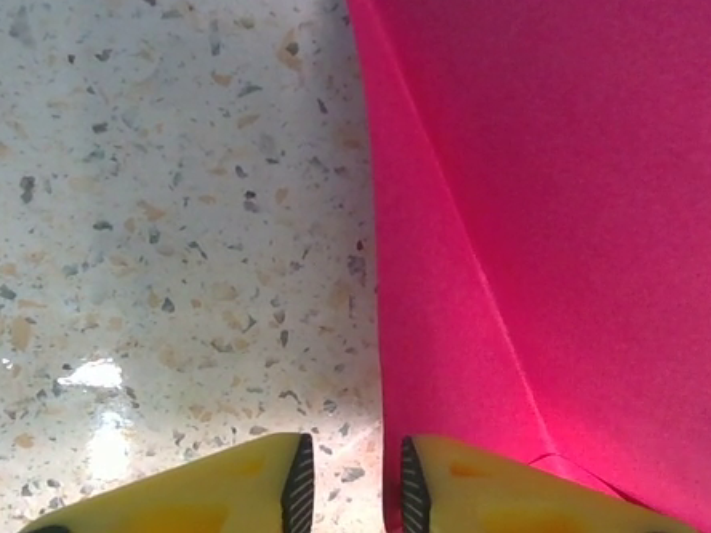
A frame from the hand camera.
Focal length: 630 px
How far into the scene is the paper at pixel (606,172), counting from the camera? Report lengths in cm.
10.8 cm
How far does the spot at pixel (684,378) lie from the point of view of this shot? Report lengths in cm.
12.1 cm
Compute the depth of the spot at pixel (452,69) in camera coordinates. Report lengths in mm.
99 mm
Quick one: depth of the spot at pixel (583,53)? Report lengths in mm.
100 mm
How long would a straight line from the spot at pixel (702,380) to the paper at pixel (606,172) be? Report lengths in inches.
1.9 in
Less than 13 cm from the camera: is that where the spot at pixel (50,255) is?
yes
